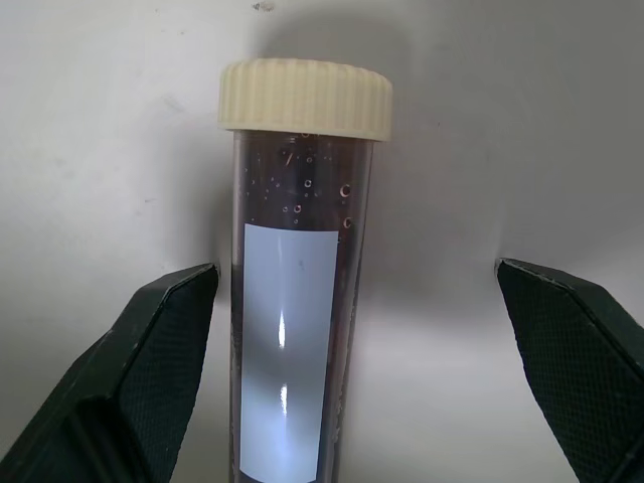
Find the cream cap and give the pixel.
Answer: (306, 99)
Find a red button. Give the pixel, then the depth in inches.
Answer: No red button in this image
